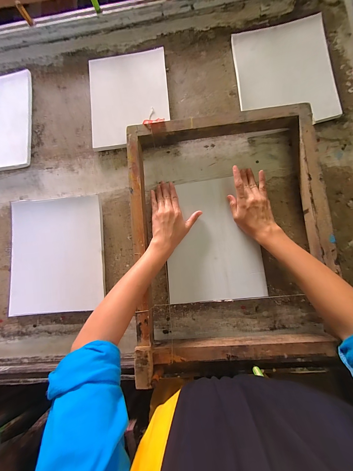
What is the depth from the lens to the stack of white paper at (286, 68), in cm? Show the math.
Opposite edges: (293, 20), (315, 123)
Real size across the line of sight ≈ 24.9 cm
Size in the image = √((315 − 293)² + (123 − 20)²) = 105 px
Focal length ≈ 190 px
Depth = focal length × real size / size in the image = 190 × 24.9 / 105 = 45.1 cm
